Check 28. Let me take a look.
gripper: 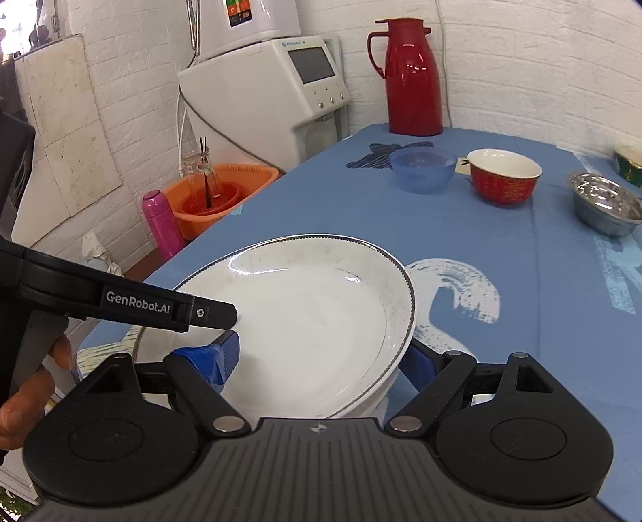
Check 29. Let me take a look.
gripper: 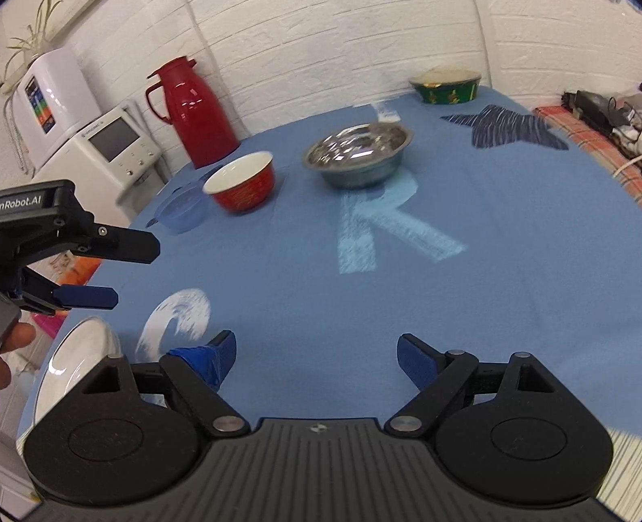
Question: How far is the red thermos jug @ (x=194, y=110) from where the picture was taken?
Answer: 62.9 cm

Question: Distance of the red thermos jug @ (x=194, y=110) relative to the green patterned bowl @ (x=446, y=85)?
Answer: 57.5 cm

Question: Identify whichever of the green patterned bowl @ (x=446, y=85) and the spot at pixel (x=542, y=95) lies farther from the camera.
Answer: the spot at pixel (x=542, y=95)

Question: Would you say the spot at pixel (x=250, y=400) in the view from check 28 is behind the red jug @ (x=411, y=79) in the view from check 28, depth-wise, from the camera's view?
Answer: no

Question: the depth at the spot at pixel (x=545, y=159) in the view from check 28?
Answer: 48.0 cm

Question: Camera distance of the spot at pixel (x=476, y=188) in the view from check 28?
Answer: 37.1 cm

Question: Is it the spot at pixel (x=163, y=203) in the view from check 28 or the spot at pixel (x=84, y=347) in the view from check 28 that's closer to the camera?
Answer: the spot at pixel (x=84, y=347) in the view from check 28

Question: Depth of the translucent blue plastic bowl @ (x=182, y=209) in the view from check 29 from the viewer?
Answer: 42.3 cm

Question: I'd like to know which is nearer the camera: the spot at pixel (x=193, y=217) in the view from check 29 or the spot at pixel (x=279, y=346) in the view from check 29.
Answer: the spot at pixel (x=279, y=346) in the view from check 29

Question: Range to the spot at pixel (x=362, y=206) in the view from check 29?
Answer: 34.0 cm

